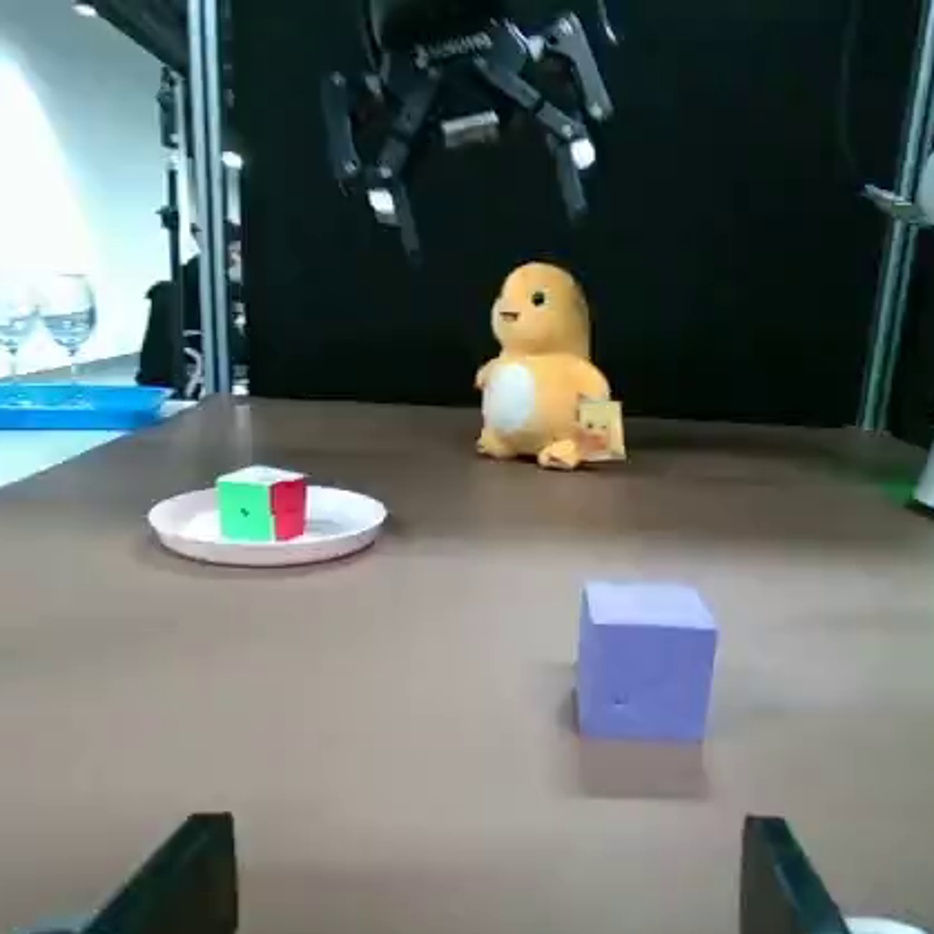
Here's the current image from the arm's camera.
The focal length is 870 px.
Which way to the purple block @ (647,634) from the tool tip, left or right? Right, as far as I can tell.
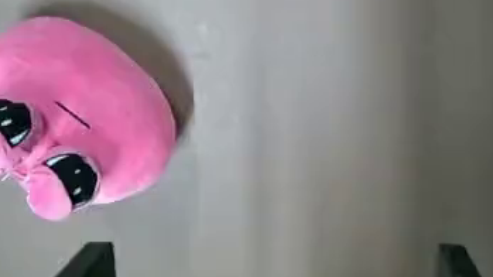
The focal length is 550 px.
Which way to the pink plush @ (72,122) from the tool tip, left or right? Left, as far as I can tell.
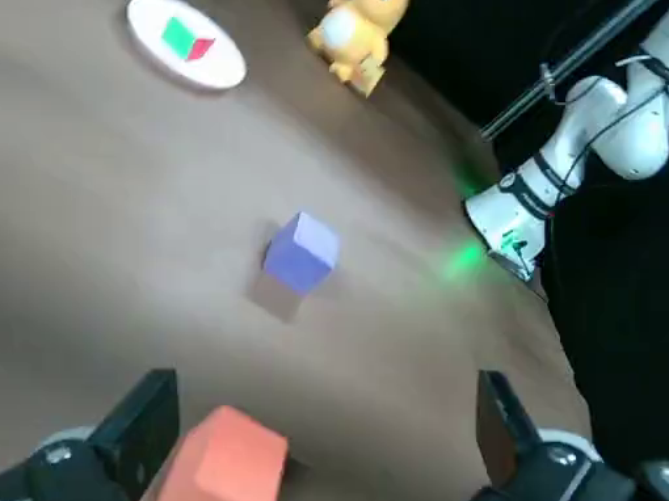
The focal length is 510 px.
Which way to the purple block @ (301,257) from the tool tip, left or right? Left, as far as I can tell.
